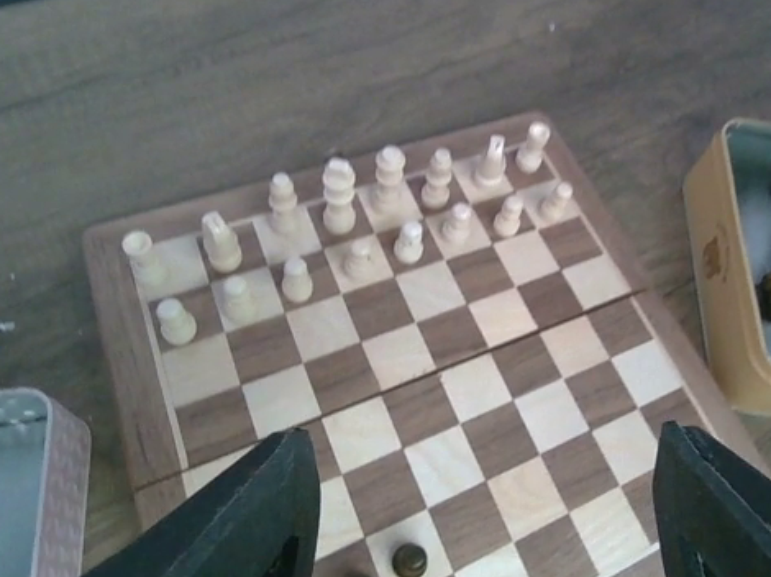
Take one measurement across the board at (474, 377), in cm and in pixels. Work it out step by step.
Actual size ≈ 28.6 cm
Edge pixels: (130, 472), (672, 324)
Size in the image = √((672 − 130)² + (472 − 324)²) = 562 px
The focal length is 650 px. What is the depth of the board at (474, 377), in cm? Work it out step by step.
Depth = focal length × actual size ÷ size in the image = 650 × 28.6 ÷ 562 = 33.1 cm
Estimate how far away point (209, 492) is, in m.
0.071
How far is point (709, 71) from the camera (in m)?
0.536
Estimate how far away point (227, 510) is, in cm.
6.7
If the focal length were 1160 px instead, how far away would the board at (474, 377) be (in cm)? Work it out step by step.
Depth = focal length × actual size ÷ size in the image = 1160 × 28.6 ÷ 562 = 59.0 cm
